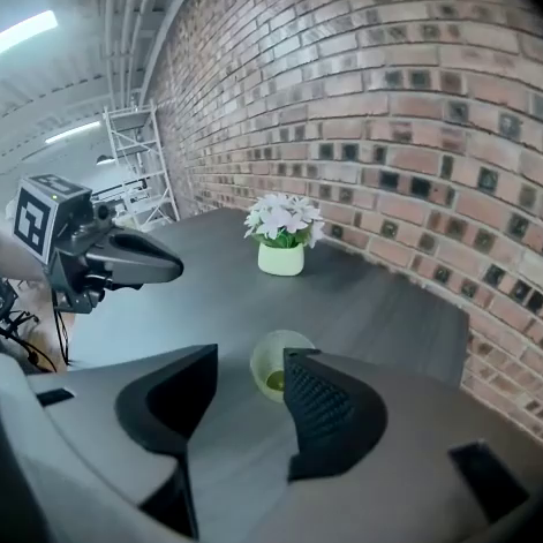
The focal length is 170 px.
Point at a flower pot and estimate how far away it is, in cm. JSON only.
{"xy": [278, 262], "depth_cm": 43.7}
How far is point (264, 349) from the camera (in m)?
0.211
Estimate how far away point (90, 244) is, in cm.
14.5
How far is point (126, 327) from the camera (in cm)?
34.1
